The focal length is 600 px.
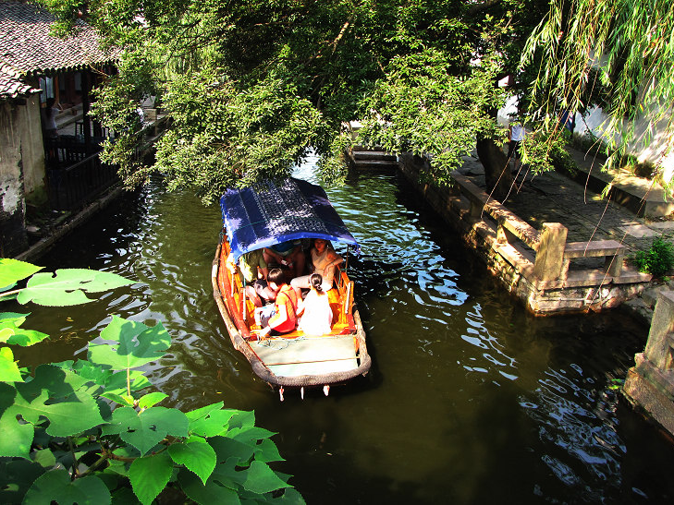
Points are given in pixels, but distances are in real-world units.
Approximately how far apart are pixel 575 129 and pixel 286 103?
44.7ft

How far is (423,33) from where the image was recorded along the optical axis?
1067 cm

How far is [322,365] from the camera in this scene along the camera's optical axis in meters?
7.93

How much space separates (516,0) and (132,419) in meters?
11.0

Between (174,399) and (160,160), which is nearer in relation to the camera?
(174,399)

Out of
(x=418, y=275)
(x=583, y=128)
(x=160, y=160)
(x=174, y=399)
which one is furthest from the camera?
(x=583, y=128)

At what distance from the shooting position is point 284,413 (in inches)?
309

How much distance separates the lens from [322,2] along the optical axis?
1091 cm

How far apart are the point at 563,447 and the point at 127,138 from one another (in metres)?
8.70

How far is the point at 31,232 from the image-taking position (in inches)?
479

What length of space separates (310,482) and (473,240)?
7988 mm

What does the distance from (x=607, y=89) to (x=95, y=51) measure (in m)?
11.7

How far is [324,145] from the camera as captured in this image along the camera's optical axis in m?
9.87

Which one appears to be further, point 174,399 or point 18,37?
point 18,37

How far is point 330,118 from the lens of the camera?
33.4 feet

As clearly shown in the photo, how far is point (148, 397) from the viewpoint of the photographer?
1.88 m

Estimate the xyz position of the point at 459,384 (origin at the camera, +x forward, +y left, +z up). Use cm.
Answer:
(865, -178, -191)

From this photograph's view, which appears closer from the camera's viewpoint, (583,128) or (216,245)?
(216,245)

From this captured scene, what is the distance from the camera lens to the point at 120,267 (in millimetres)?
11940

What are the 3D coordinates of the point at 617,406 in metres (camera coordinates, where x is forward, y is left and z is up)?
(8.24, -3.88, -2.14)

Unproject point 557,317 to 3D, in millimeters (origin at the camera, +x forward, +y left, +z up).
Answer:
(10522, -3882, -1142)

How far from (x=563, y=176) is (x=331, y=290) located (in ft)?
36.0

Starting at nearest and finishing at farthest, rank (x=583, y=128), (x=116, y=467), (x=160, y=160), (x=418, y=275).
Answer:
(x=116, y=467), (x=160, y=160), (x=418, y=275), (x=583, y=128)
